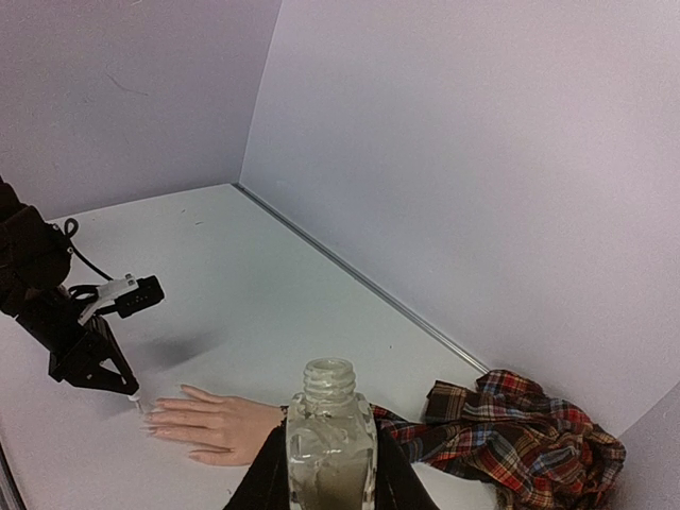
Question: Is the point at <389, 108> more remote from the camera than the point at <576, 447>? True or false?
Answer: True.

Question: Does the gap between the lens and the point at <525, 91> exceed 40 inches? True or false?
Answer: False.

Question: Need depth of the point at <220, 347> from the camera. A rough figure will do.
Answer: ~21 inches.

